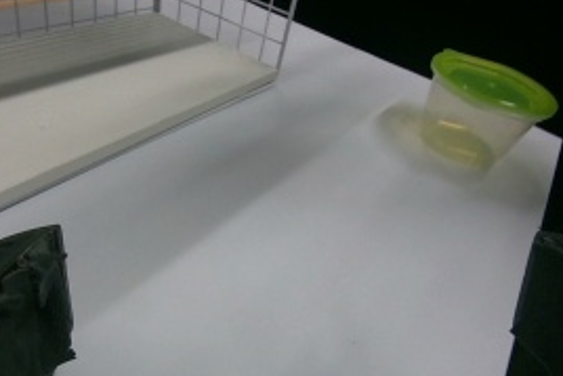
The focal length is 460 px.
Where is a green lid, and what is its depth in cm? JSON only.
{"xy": [486, 82], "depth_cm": 38.7}
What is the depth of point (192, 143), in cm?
32.5
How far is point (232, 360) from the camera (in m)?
0.20
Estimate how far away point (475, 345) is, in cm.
23.8
